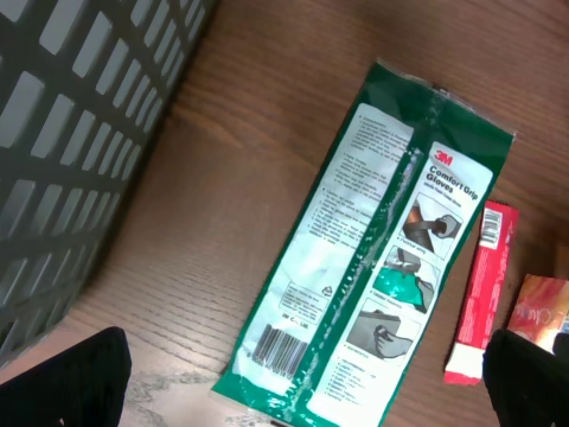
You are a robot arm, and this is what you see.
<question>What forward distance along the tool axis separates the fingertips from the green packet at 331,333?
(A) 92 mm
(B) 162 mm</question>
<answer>(B) 162 mm</answer>
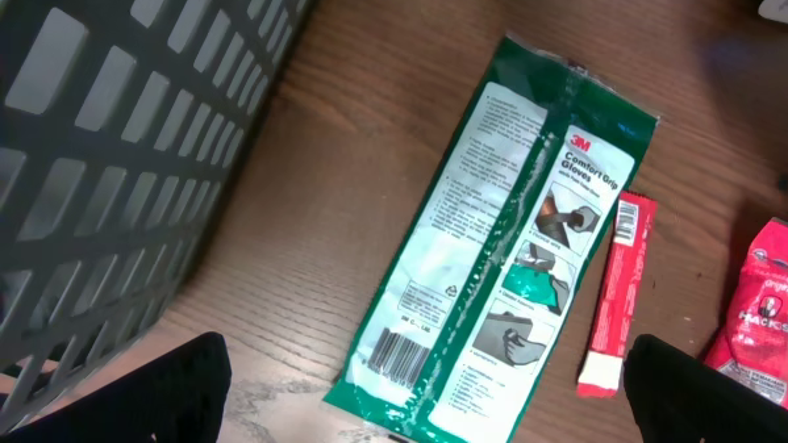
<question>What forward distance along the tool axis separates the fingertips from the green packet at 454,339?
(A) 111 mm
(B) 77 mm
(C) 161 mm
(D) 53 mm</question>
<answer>(C) 161 mm</answer>
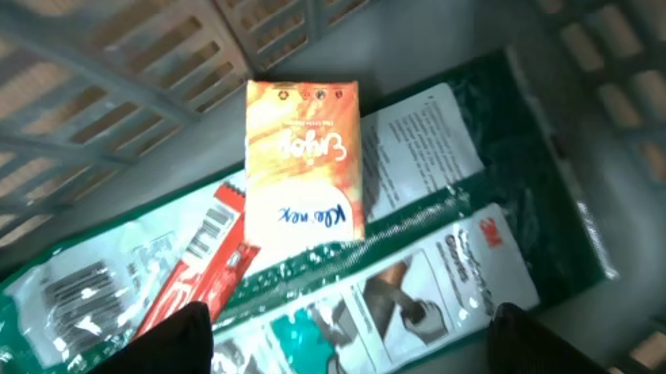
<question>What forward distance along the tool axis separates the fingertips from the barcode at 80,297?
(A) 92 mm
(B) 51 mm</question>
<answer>(A) 92 mm</answer>
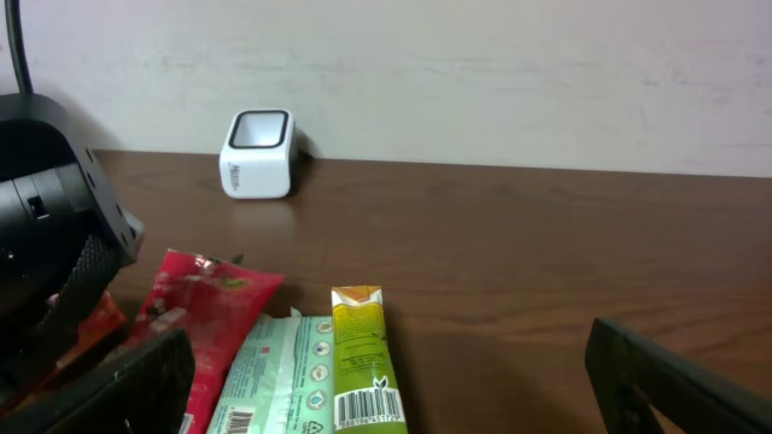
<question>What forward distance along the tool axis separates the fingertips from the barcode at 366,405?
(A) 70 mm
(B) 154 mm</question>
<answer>(A) 70 mm</answer>
